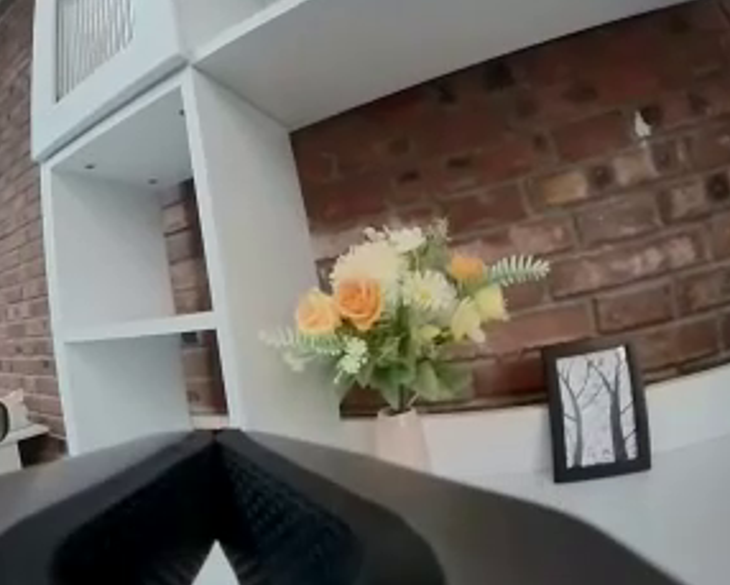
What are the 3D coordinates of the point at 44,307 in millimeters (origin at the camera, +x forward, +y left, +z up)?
(801, 843, -70)

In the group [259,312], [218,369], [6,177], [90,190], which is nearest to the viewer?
[259,312]

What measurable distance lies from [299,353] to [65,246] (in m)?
0.34

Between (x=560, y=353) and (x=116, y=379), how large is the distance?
55.1 centimetres

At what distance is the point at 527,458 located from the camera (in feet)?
1.52

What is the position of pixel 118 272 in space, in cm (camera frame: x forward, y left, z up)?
(47.0, 34.4, 2.2)

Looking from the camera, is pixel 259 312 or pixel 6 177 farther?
pixel 6 177

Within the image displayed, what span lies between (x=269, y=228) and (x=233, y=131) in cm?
11.0

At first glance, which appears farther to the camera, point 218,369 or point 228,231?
point 218,369

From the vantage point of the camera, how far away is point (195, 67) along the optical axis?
1.002 feet

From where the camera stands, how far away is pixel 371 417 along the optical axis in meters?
0.53

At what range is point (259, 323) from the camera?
352mm

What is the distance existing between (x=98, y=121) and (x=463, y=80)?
49.4 cm

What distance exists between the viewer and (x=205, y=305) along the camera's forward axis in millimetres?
658

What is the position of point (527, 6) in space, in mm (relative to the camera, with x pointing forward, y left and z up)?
(353, -191, 282)

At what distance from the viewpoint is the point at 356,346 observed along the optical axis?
0.28 m

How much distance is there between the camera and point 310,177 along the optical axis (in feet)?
1.93

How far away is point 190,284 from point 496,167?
1.782ft

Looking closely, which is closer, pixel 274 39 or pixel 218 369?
pixel 274 39

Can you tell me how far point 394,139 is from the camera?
1.822 feet

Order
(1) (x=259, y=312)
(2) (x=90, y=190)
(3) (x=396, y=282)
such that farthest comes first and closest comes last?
(2) (x=90, y=190)
(1) (x=259, y=312)
(3) (x=396, y=282)

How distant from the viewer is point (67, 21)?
338 millimetres

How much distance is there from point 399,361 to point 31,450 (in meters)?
1.20
